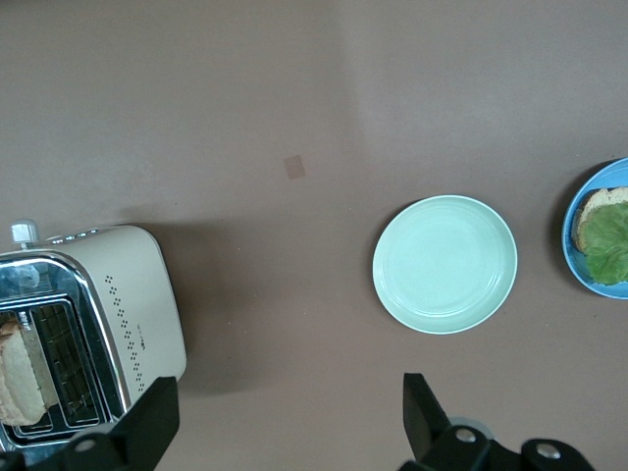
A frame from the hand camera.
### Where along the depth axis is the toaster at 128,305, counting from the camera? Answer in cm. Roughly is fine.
Around 43cm

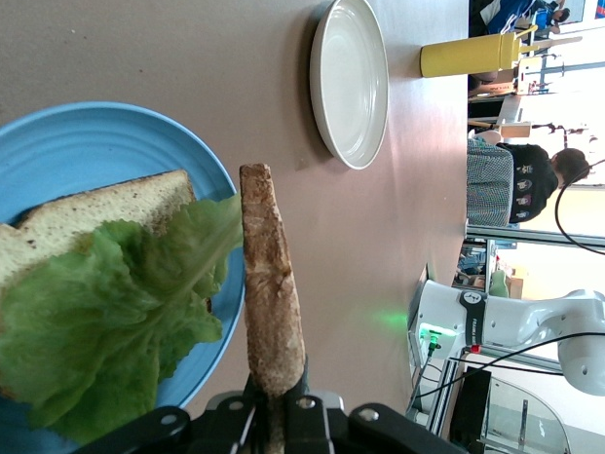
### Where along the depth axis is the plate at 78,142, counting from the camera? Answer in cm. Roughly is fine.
Around 20cm

